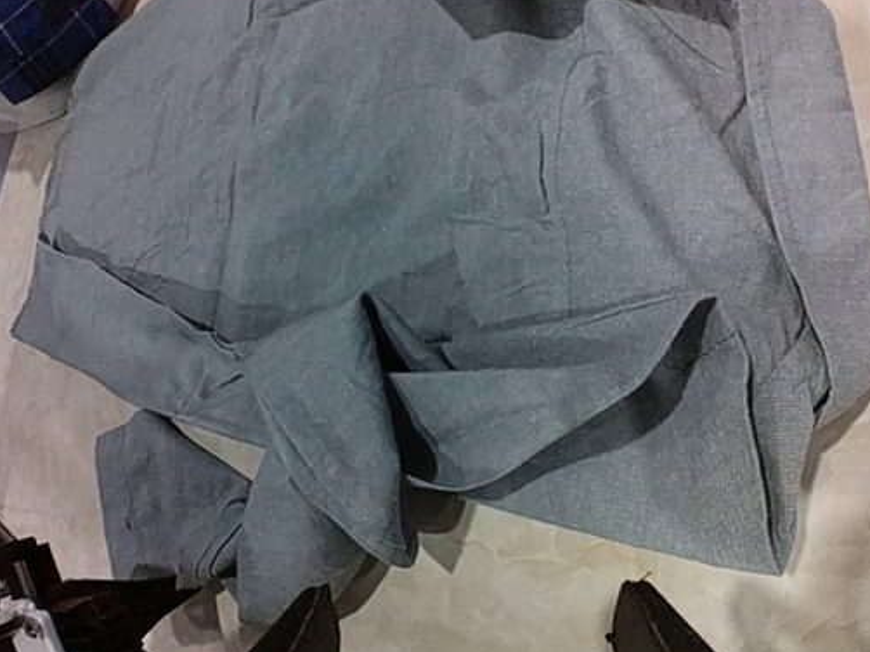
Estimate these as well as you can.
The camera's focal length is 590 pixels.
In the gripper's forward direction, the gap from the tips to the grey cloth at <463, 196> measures 17.9cm.
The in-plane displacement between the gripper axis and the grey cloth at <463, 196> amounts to 0.3cm to the left and 2.9cm up.
